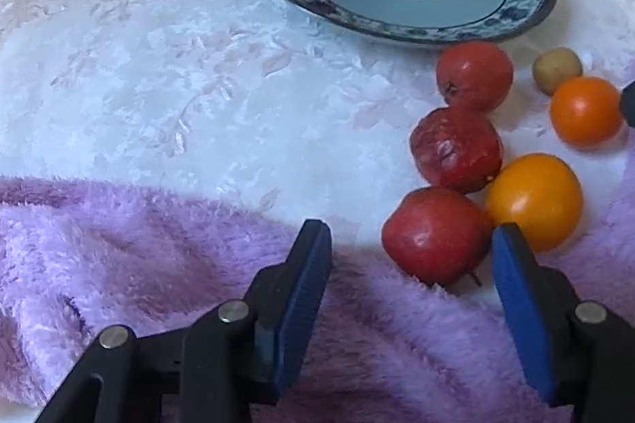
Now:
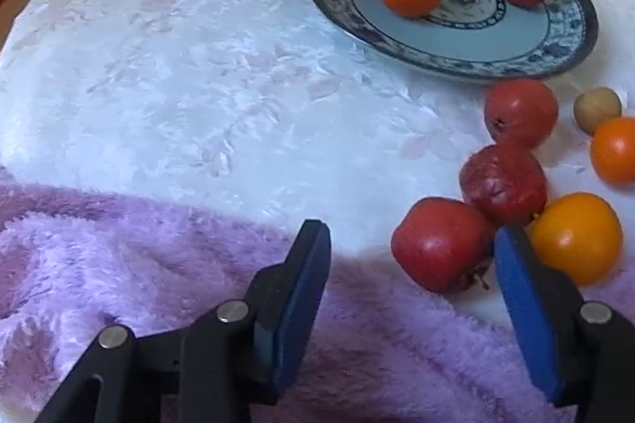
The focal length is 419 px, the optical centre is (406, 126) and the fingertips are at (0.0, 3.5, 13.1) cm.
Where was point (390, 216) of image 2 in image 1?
[341, 186]
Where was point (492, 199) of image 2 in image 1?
[442, 162]
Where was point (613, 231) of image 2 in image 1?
[574, 194]
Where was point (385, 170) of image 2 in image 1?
[336, 141]
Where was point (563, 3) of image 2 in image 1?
out of view
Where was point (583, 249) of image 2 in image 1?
[541, 213]
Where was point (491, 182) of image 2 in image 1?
[441, 145]
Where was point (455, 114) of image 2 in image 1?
[409, 81]
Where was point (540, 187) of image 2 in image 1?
[493, 149]
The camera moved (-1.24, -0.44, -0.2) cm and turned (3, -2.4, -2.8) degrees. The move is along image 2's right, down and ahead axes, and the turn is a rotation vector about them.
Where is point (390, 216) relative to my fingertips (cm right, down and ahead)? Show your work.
Match in image 1: (341, 186)
Lens distortion: small
With the camera's turn undone = (341, 186) rotated by (-3, 2.4, 2.8) degrees = (355, 205)
Disparity in x = 355 - 390 = -35 px
Pixels from centre = 355 - 406 = -51 px
Depth = (focal length · move right - pixels from centre · move ahead) / disparity = (419 · (-1.24) - (-51) · (-0.2)) / (-35) = (-519.56 - 10.2) / (-35) = -529.76 / (-35) = 15.1 cm
Right of the camera = (x - centre x) · depth / focal length = (390 - 406) · 15.1 / 419 = -0.6 cm
Down from the camera = (y - centre y) · depth / focal length = (216 - 126) · 15.1 / 419 = 3.2 cm
Offset = (right, down, depth) - fingertips = (-0.6, 3.2, 15.1) - (0.0, 3.5, 13.1) = (-0.6, -0.3, 2.0) cm
Between the fingers? no
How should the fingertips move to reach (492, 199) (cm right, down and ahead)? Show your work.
Match in image 1: (442, 162)
Lens distortion: too large to triangulate
Estimated depth ≈ 13.8 cm
Right of the camera = (x - centre x) · depth / focal length = (492 - 406) · 13.8 / 419 = 2.8 cm
Down from the camera = (y - centre y) · depth / focal length = (199 - 126) · 13.8 / 419 = 2.4 cm
Offset = (right, down, depth) - fingertips = (2.8, 2.4, 13.8) - (0.0, 3.5, 13.1) = (2.8, -1.1, 0.7) cm
Between the fingers? maybe
